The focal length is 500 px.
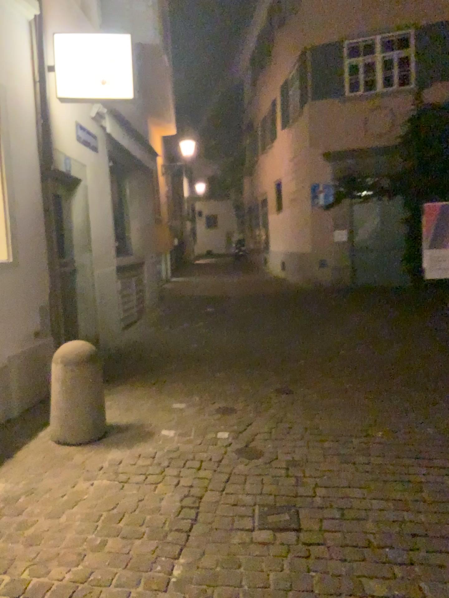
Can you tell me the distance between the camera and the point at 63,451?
3.36 m

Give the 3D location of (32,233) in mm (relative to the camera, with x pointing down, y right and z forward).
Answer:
(-495, -1603, 4223)

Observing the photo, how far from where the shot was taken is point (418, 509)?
106 inches

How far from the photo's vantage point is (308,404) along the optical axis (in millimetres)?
4309

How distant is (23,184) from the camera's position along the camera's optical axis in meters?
4.12

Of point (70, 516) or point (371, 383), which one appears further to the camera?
point (371, 383)

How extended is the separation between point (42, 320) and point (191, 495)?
232cm

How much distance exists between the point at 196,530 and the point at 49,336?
2.71 meters

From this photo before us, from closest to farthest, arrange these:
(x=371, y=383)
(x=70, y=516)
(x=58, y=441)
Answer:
(x=70, y=516) < (x=58, y=441) < (x=371, y=383)

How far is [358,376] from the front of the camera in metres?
4.99

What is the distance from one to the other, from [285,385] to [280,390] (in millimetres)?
136

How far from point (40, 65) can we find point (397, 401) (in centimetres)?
427

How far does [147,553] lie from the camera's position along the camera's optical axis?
2312 mm

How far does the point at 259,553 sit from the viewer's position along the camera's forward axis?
91.3 inches

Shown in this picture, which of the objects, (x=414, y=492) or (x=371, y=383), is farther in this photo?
(x=371, y=383)

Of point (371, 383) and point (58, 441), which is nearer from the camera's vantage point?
point (58, 441)

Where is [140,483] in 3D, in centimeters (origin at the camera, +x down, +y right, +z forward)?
(112, -49, 294)

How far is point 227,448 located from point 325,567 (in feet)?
4.30

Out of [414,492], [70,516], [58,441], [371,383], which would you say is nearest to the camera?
[70,516]

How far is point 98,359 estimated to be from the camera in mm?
3627

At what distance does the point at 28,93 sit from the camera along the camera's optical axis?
13.6 ft

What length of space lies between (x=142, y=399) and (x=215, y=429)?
3.05 feet

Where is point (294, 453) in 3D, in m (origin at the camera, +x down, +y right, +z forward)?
(1.08, 0.48, 3.37)
